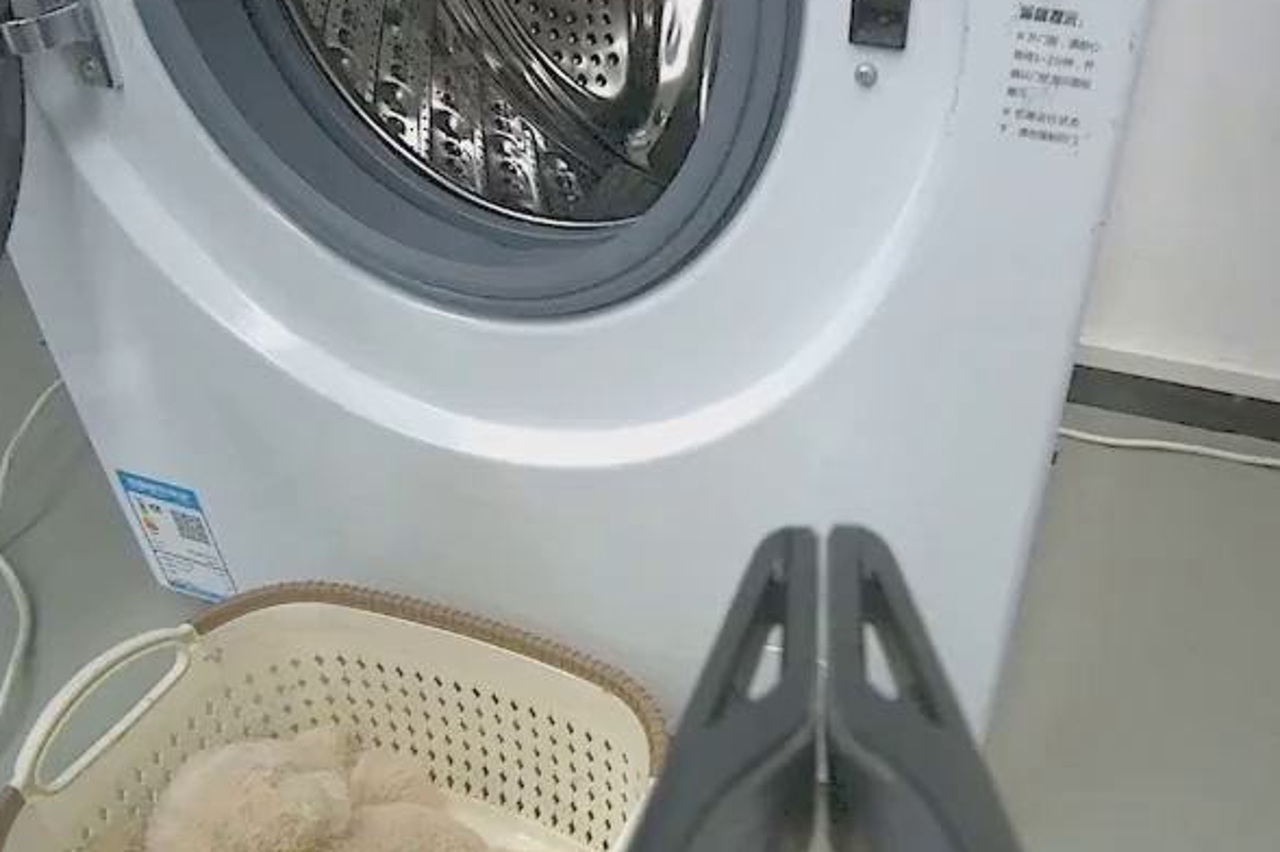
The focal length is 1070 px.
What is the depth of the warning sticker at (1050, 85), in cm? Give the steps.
Real span ≈ 4.6 cm
Opposite edges: (1043, 144), (1060, 6)
Apparent span = √((1060 - 1043)² + (144 - 6)²) = 139 px
Distance from the camera = focal length × real span / apparent span = 1070 × 4.6 / 139 = 35.4 cm
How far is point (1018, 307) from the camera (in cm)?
43.7
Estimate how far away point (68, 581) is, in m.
0.84
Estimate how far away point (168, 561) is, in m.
0.76
